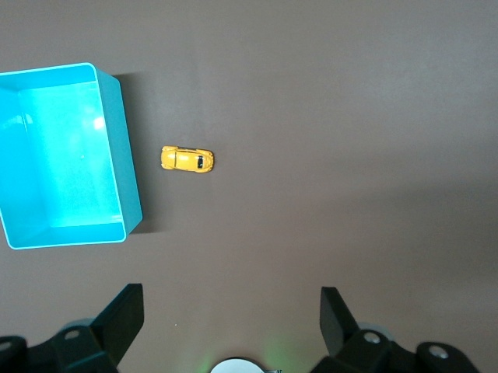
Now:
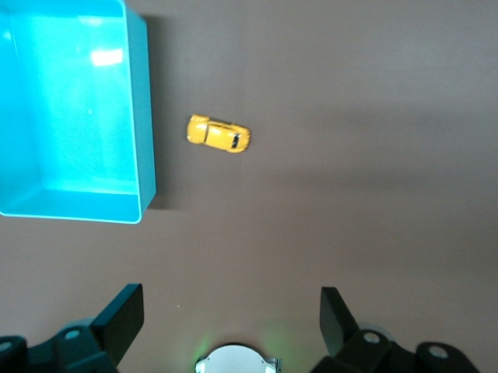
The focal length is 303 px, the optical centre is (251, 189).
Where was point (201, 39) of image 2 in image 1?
[163, 86]
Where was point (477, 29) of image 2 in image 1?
[381, 42]
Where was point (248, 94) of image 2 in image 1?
[207, 123]
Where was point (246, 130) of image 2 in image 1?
[209, 153]
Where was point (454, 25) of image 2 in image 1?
[362, 41]
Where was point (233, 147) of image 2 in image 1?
[200, 167]
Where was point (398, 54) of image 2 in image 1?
[322, 70]
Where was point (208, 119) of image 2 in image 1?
[177, 147]
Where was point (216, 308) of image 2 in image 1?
[211, 323]
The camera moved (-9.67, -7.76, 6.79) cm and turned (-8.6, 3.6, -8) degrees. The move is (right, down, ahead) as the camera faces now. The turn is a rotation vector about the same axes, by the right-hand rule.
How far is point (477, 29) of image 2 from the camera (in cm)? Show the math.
In image 1: (381, 42)
Lens distortion: small
Corrected for the turn = (381, 42) rotated by (8.6, -3.6, 8) degrees = (392, 7)
Shift in x = 392 − 477 = -85 px
Pixels from centre = 392 − 251 = 141 px
Depth = (focal length × move right − pixels from centre × move ahead) / shift = (303 × (-9.67) − 141 × 6.79) / (-85) = (-2930.01 − 957.39) / (-85) = -3887.4 / (-85) = 45.7 cm
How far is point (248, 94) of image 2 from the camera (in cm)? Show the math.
In image 1: (207, 123)
Lens distortion: small
Corrected for the turn = (207, 123) rotated by (8.6, -3.6, 8) degrees = (198, 65)
Shift in x = 198 − 248 = -50 px
Pixels from centre = 198 − 251 = -53 px
Depth = (focal length × move right − pixels from centre × move ahead) / shift = (303 × (-9.67) − (-53) × 6.79) / (-50) = (-2930.01 − (-359.87)) / (-50) = -2570.14 / (-50) = 51.4 cm
